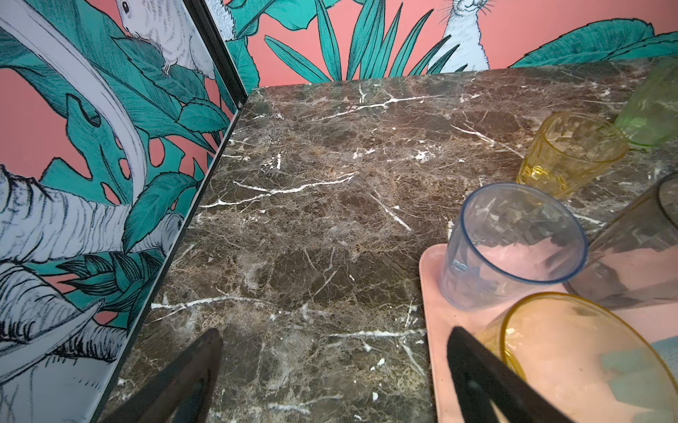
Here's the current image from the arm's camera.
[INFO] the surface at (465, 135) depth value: 17 in.
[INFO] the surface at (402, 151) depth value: 17 in.
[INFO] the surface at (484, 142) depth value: 16 in.
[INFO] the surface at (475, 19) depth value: 19 in.
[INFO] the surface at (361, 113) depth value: 20 in.
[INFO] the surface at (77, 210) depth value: 12 in.
